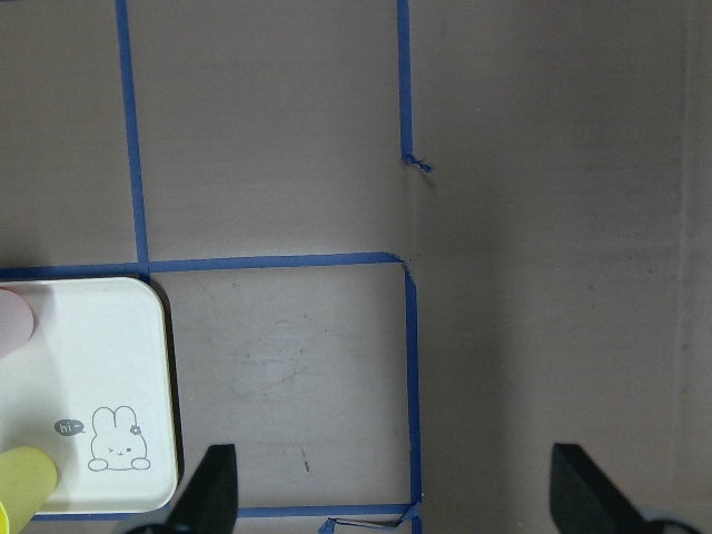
Along the camera's viewing axis, the surface at (x=650, y=29) is 432 mm out.
The camera depth at the surface at (x=609, y=190) is 448 mm.
In camera coordinates, the surface at (x=67, y=276) has a depth of 468 mm.
The surface at (x=146, y=475) sits 487 mm from the camera.
Looking through the camera, the surface at (x=117, y=38) is about 442 mm away.
The depth of the surface at (x=29, y=277) is 469 mm.
In this image, the depth of the surface at (x=35, y=31) is roughly 443 mm.
Measured in 3D, the distance from the surface at (x=29, y=277) to the surface at (x=35, y=31) is 216 mm.
